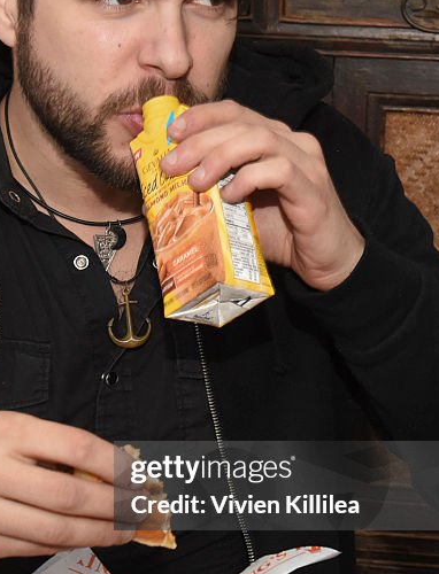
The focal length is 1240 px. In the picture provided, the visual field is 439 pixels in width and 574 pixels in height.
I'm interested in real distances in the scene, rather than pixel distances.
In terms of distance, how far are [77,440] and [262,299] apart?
185 millimetres

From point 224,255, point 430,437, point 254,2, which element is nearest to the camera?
point 224,255

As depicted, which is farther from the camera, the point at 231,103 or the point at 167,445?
the point at 167,445

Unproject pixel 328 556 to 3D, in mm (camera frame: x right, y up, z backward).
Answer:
(76, -189, -876)

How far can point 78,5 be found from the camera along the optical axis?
1289 millimetres

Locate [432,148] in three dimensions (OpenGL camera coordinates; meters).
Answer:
(0.37, 0.24, -2.18)

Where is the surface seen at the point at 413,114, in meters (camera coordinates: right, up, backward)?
(0.33, 0.30, -2.18)

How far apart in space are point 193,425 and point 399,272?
0.29 m

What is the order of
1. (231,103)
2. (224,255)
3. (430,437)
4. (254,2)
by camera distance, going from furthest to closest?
(254,2) → (430,437) → (231,103) → (224,255)

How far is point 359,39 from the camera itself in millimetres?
2140

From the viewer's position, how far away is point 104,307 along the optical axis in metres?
1.33

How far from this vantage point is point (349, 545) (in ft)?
4.78

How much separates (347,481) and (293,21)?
931mm

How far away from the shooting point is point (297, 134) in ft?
3.73

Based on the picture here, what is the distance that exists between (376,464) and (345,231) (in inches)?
39.4

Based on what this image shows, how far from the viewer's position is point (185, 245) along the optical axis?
3.15ft

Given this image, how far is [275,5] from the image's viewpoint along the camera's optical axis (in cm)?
213

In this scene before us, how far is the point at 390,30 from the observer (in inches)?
84.1

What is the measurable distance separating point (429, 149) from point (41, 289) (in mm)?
1040

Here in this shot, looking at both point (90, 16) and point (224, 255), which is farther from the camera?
point (90, 16)

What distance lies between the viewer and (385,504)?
2.26 m

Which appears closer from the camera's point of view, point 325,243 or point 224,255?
point 224,255

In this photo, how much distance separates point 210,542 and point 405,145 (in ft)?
3.42
